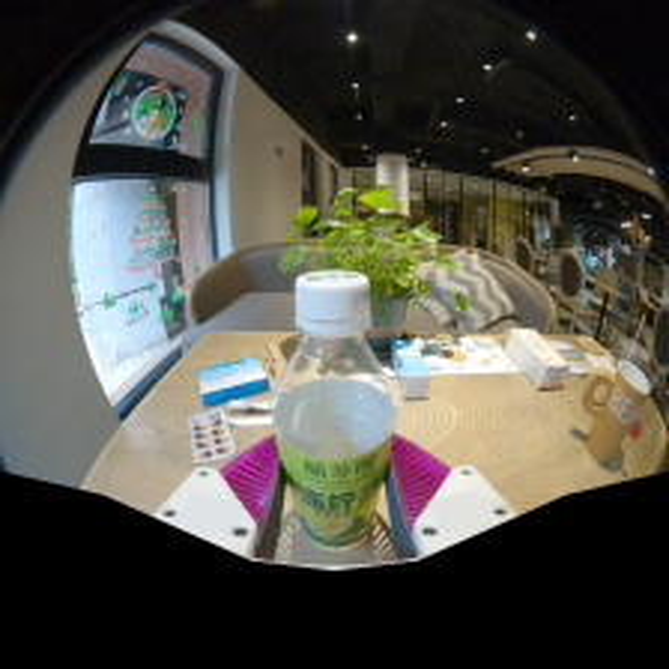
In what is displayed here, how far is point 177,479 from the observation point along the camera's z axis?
217 mm

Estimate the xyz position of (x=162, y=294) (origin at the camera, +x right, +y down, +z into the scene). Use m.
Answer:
(-0.891, -0.200, 1.114)

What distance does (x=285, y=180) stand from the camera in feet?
8.193

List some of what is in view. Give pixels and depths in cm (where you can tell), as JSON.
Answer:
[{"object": "table", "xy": [509, 437], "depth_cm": 26.7}, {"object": "matt white screw cap", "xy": [333, 300], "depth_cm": 8.8}, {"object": "blister pack", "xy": [210, 437], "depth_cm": 28.6}, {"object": "smooth green-and-white printed label", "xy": [335, 482], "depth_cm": 10.2}, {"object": "potted plant", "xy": [371, 240], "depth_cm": 40.6}, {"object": "water bottle", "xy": [335, 419]}]

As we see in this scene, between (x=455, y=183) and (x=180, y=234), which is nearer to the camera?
(x=180, y=234)

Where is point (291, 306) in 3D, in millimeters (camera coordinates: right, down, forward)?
(-218, -131, 1248)

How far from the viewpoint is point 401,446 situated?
0.124 meters

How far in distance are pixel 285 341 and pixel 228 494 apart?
0.355 m

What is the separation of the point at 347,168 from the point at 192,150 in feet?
17.104

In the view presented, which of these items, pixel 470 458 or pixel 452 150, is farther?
pixel 452 150

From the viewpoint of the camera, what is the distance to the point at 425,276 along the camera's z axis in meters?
1.260

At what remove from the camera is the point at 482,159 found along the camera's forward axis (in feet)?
13.902

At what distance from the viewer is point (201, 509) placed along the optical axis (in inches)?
2.58

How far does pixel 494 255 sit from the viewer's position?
134.0 centimetres

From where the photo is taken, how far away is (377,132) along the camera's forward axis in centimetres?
395.3

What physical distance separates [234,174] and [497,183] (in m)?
6.068

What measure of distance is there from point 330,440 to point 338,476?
0.071ft

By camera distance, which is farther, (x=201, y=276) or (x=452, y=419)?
(x=201, y=276)
